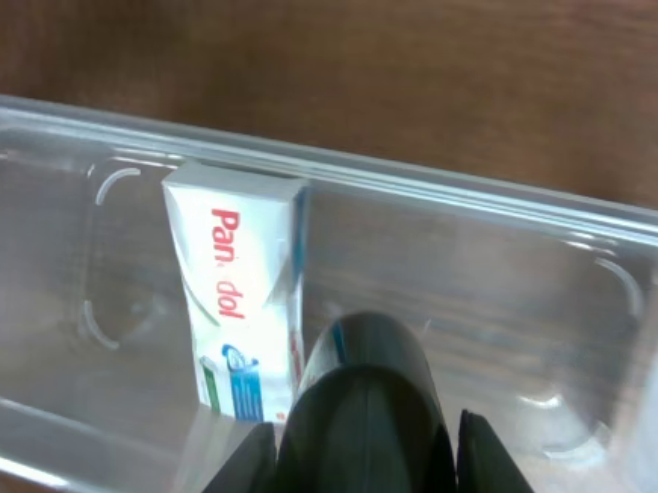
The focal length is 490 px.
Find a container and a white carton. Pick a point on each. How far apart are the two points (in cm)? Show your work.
Container: pixel (620, 324), depth ≈ 23.1 cm
White carton: pixel (236, 209), depth ≈ 17.6 cm
Difference in the image plane ≈ 17.6 cm
Depth difference = 23.1 - 17.6 = 5.5 cm
Distance = sqrt(difference in the image plane^2 + depth difference^2) = sqrt(17.6^2 + 5.5^2) = 18.4 cm
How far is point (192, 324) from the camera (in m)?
0.210
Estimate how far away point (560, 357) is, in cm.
23.7
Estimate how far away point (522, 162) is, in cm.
23.1
